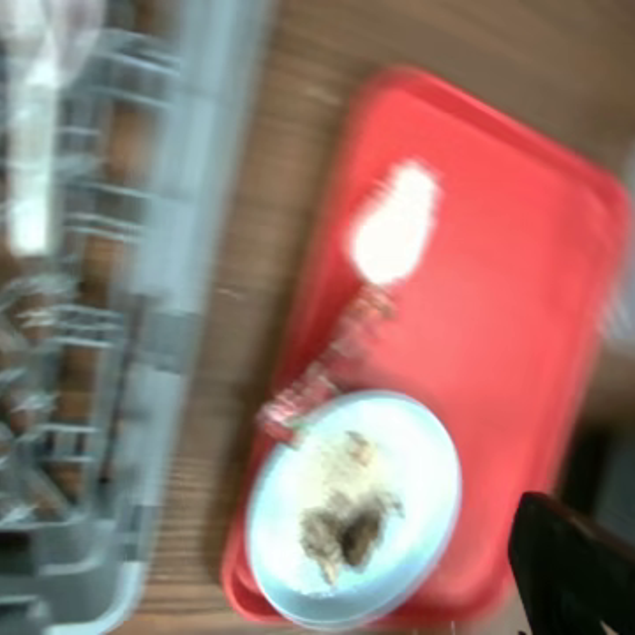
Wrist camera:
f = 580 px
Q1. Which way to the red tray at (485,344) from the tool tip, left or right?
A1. right

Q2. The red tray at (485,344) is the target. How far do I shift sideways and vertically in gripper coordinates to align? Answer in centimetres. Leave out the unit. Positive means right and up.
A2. 20.2, -15.3

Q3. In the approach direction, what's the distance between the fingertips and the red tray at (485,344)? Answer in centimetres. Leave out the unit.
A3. 34.3

